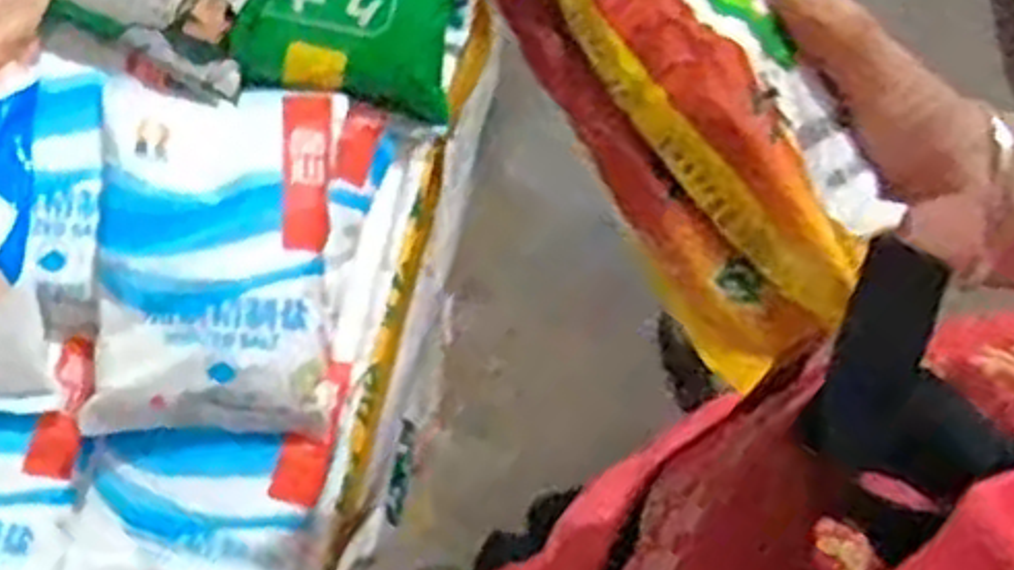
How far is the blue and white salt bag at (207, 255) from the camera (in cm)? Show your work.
Edges: (133, 79), (133, 431)
Actual size ≈ 16.9 cm
Size in pixels = 431 − 79 = 352 px
Focal length ≈ 1250 px
Distance = focal length × actual size / size in pixels = 1250 × 16.9 / 352 = 60.0 cm
